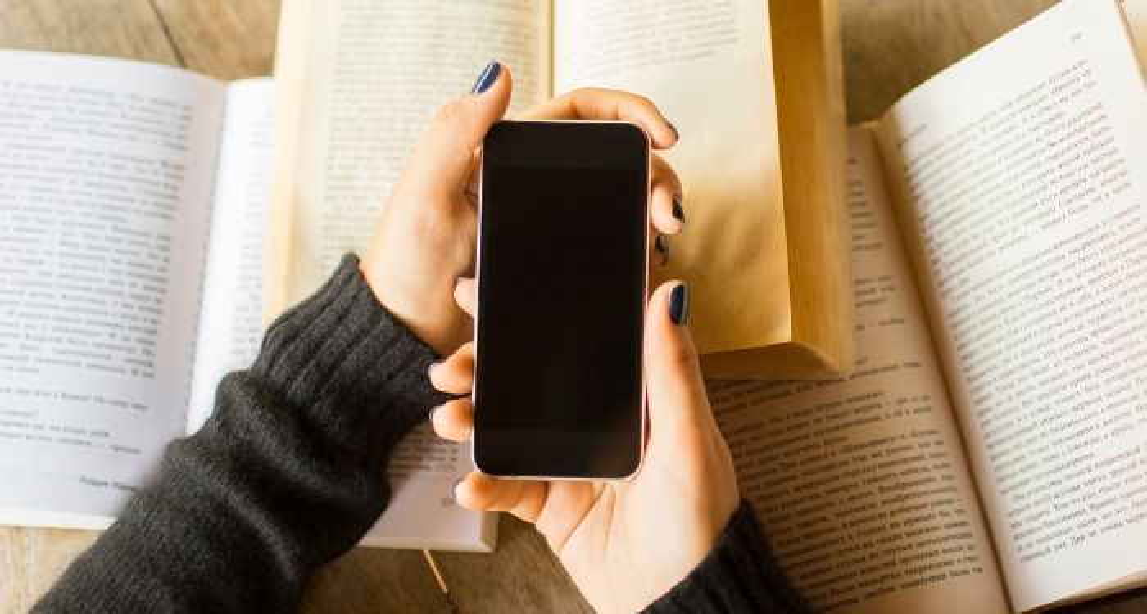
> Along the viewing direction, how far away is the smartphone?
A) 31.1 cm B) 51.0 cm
B
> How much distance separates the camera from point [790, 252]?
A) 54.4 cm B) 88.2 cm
A
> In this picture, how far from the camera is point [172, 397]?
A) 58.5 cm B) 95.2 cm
A
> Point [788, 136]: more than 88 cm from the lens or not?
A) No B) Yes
A
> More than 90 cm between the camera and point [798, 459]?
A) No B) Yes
A
